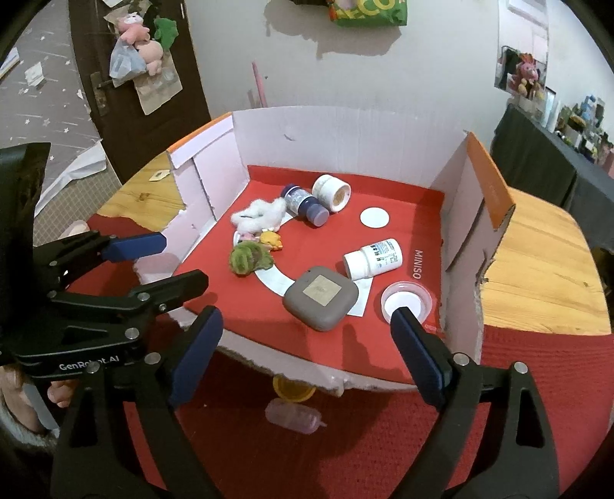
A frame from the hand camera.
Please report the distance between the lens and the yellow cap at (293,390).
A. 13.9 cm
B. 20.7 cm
A
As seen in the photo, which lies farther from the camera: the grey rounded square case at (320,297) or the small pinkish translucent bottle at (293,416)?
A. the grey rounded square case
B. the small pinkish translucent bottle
A
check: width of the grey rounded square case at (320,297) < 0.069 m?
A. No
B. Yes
B
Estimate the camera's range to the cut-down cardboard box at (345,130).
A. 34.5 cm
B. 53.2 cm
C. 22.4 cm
C
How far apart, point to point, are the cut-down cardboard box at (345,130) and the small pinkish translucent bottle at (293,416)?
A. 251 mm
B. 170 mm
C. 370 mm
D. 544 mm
A
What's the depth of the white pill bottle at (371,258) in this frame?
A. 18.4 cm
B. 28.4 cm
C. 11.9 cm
A
